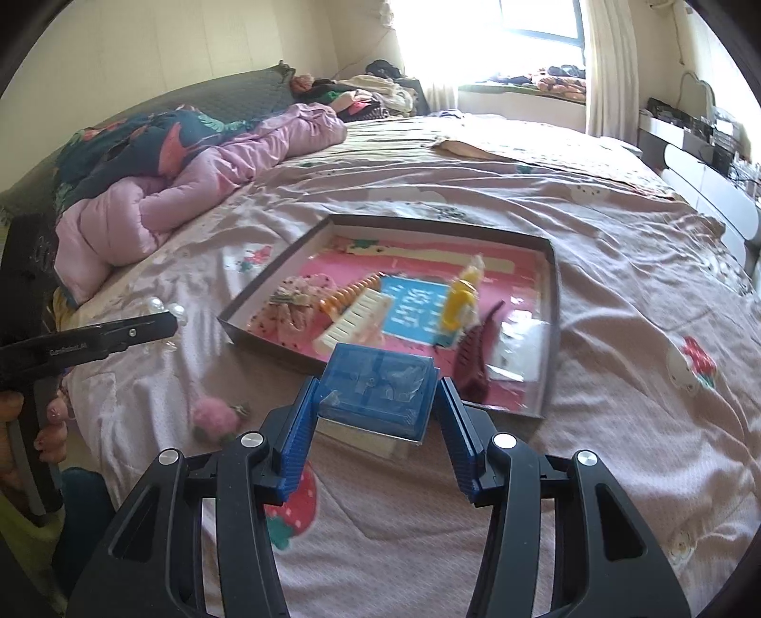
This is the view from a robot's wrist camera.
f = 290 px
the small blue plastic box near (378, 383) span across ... 1.6 inches
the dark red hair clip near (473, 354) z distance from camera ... 8.0 inches
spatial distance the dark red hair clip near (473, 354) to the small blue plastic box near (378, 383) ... 4.9 inches
